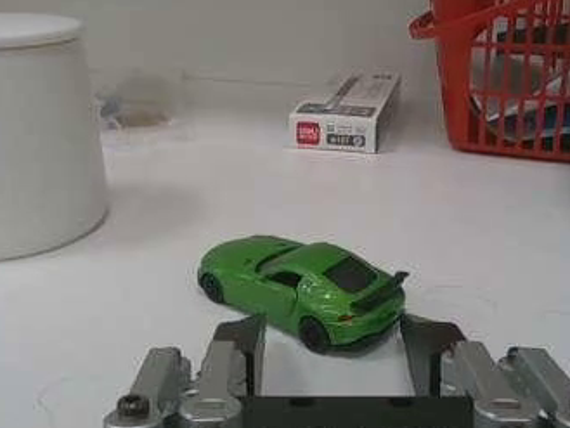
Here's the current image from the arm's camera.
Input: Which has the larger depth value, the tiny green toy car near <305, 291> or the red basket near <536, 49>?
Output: The red basket.
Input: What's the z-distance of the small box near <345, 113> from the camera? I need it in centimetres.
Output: Roughly 43.4 centimetres.
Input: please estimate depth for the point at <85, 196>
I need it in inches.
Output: Roughly 12.3 inches.
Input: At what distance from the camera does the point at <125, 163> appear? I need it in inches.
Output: Roughly 16.4 inches.
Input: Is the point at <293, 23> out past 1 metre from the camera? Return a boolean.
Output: False
